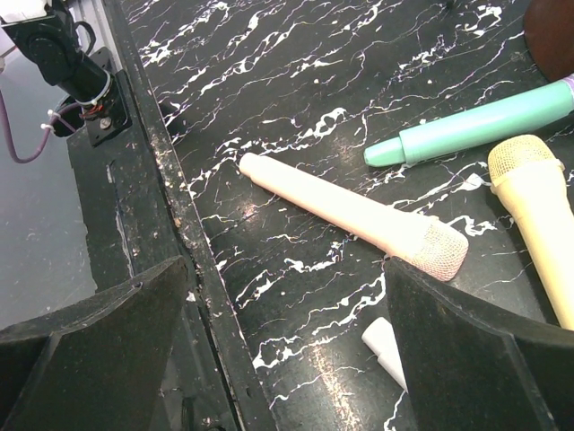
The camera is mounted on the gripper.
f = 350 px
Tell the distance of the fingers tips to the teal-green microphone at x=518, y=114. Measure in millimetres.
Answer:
259
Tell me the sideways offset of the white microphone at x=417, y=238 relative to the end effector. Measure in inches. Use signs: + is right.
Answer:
3.9
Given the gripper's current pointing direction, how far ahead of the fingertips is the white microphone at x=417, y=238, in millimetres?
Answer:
80
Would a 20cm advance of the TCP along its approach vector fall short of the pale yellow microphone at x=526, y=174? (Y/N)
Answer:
N.
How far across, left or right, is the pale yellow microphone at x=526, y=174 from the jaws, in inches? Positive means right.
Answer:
7.0
